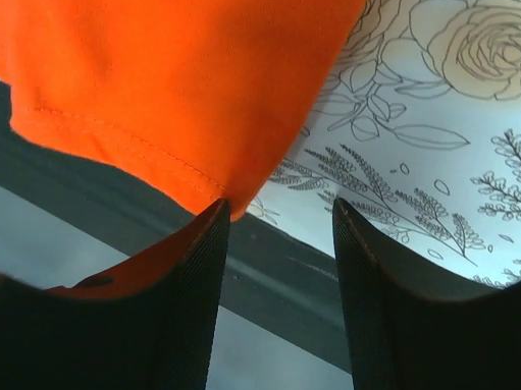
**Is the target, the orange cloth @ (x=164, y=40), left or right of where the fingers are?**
left

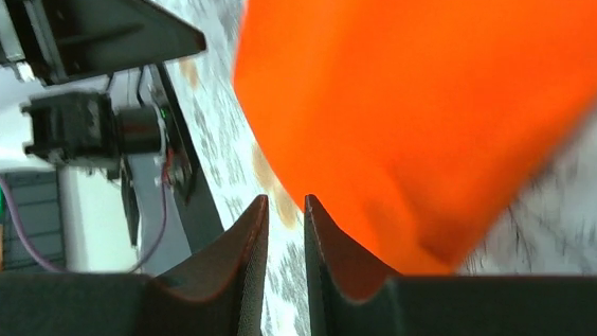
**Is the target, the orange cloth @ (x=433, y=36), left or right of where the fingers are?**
right

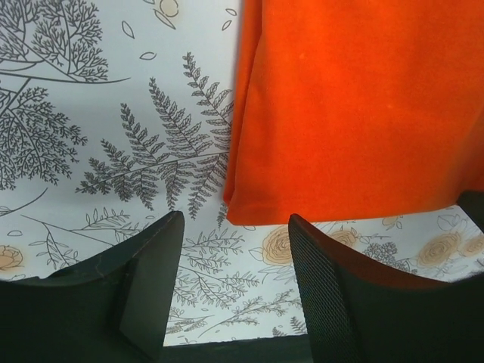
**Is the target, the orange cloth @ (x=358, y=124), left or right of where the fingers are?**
right

